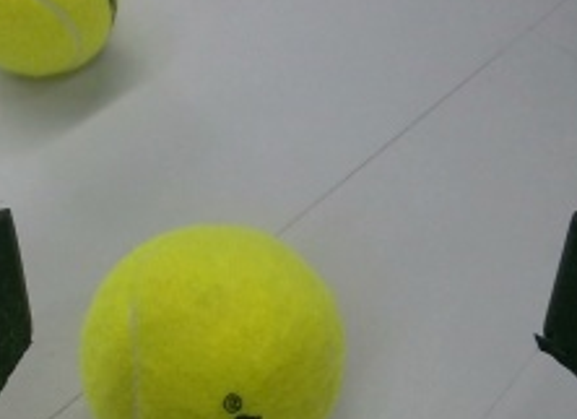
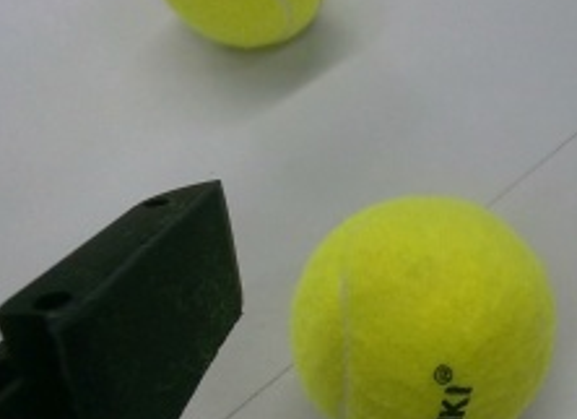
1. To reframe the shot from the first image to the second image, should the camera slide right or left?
left
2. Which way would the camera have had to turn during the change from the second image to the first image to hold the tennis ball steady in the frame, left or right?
left
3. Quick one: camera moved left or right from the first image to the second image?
left
